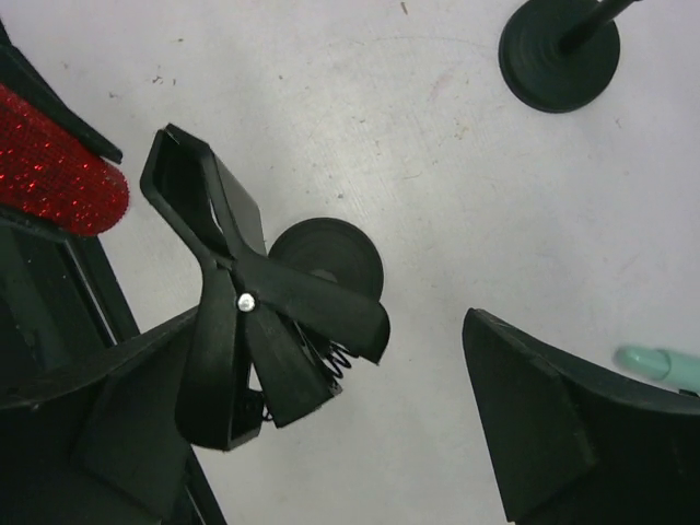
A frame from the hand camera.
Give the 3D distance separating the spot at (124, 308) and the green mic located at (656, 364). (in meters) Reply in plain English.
Just about 0.493 meters.
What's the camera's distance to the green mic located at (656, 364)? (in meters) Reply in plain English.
About 0.386 meters.
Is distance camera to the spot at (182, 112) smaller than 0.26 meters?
no
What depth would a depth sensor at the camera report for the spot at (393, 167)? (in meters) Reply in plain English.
Depth: 0.401 meters.
